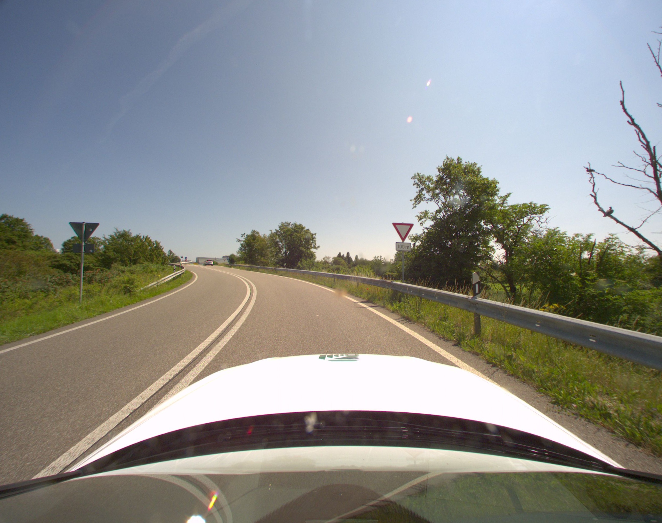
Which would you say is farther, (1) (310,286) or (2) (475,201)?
(1) (310,286)

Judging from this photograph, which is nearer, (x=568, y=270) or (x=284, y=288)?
(x=568, y=270)

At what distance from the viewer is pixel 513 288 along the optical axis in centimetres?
873

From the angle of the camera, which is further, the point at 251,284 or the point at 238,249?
the point at 238,249

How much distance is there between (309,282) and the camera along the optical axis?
1790cm

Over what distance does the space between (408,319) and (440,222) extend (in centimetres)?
634

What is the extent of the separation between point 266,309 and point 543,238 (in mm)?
8687

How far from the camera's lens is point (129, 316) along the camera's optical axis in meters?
7.42

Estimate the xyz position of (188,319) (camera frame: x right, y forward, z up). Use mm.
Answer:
(-4097, 6920, -1643)

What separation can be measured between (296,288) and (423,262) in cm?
701

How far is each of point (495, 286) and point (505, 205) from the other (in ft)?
11.2

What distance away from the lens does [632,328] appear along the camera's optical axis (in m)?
5.56

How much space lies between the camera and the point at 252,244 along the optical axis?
2122 inches

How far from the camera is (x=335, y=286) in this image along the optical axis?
14.2 metres

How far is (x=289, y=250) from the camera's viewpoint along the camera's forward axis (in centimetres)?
3944

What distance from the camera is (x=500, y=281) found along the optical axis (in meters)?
8.92

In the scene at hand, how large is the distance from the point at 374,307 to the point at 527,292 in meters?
5.09

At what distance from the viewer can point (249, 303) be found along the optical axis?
923cm

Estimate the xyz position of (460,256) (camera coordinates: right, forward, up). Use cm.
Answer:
(518, 1029, 17)

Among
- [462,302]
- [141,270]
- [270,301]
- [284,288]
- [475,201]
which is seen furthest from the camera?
[141,270]

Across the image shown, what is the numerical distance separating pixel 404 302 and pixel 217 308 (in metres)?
6.28

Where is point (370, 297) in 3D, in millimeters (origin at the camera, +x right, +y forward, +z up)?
(1364, 9618, -1427)

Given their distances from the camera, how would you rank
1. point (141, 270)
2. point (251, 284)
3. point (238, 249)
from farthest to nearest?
point (238, 249) → point (141, 270) → point (251, 284)
